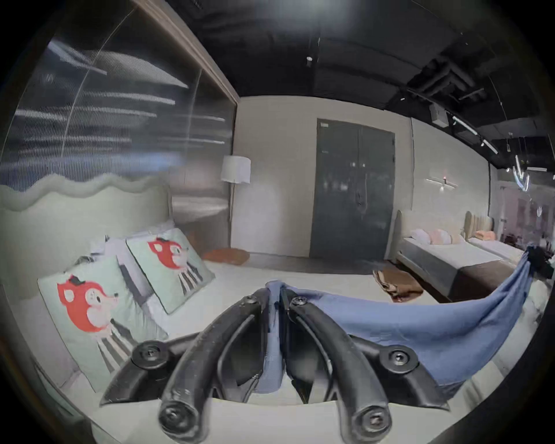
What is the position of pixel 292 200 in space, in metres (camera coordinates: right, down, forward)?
(0.236, -0.334, 2.591)

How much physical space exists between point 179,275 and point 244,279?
406 mm

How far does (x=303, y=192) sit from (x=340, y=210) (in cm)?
67.9

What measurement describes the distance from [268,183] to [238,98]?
166.8 centimetres

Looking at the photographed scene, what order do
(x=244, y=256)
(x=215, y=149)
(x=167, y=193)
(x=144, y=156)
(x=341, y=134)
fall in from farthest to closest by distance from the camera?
1. (x=341, y=134)
2. (x=215, y=149)
3. (x=244, y=256)
4. (x=167, y=193)
5. (x=144, y=156)

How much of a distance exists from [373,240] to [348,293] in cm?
214.5

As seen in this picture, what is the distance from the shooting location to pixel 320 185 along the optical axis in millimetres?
2522

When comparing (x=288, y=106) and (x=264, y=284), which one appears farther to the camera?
(x=288, y=106)

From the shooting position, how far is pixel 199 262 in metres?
0.894

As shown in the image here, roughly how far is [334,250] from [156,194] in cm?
261.6

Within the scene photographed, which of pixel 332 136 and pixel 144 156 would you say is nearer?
pixel 144 156

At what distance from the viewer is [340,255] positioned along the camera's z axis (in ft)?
8.824

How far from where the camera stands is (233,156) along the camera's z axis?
176.0 cm

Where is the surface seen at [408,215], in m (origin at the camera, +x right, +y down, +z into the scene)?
(2.221, -0.111, 2.238)

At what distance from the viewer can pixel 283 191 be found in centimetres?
258.1

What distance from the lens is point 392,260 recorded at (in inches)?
96.64

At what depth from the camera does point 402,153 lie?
223.1cm

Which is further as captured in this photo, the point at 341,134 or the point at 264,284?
the point at 341,134

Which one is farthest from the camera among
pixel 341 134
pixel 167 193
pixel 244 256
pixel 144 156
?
pixel 341 134

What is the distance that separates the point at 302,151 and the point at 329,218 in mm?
1172

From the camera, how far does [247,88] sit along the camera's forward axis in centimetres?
234.6

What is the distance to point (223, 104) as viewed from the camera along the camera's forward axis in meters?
1.986

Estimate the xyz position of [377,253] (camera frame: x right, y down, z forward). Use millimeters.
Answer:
(1802, 580, 2607)
